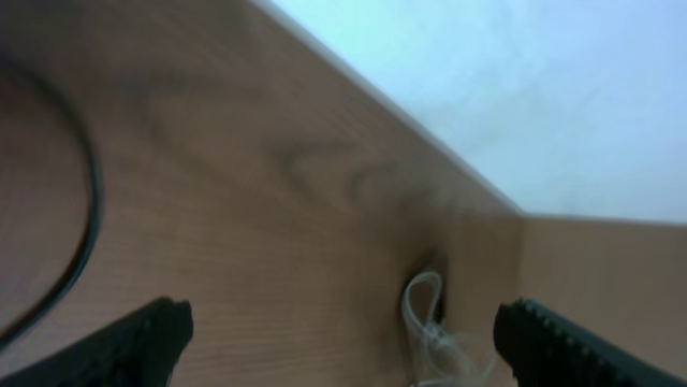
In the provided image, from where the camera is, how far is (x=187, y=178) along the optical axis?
213mm

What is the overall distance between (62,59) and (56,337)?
132mm

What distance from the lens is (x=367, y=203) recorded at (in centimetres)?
36.9

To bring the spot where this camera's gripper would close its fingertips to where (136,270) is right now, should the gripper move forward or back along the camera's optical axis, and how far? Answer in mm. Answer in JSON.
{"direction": "forward", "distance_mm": 97}

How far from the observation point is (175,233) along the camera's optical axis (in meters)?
0.21

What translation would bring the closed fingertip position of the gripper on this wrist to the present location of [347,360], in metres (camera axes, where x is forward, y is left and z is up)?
(0.257, -0.002, -0.135)

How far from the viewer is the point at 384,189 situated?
0.40 metres

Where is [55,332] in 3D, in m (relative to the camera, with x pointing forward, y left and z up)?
(0.165, 0.139, -0.066)

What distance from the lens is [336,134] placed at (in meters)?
0.32

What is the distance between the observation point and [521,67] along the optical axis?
0.29 metres

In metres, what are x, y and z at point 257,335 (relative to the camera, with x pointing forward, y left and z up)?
(0.260, 0.067, -0.106)

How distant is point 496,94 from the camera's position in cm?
34.1

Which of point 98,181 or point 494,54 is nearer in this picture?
point 98,181

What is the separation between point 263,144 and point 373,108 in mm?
153

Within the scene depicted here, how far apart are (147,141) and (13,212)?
0.218ft

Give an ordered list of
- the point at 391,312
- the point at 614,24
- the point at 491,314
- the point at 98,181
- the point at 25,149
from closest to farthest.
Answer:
the point at 25,149 → the point at 98,181 → the point at 614,24 → the point at 391,312 → the point at 491,314

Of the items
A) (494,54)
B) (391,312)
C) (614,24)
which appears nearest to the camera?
(614,24)

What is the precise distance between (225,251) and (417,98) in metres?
0.25

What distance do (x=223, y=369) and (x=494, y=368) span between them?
779 mm

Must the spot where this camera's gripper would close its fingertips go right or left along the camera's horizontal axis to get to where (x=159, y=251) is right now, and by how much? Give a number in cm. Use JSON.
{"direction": "left", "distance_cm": 10.8}

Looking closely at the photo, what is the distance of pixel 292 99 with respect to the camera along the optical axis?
11.00 inches

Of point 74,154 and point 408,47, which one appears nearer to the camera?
point 74,154

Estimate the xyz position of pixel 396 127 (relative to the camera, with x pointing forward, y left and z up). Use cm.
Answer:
(41.0, -5.9, 7.8)

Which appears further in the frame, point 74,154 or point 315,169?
point 315,169

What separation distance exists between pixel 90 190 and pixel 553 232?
1020 mm

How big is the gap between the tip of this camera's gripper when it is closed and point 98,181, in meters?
0.15

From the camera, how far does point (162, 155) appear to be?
0.20m
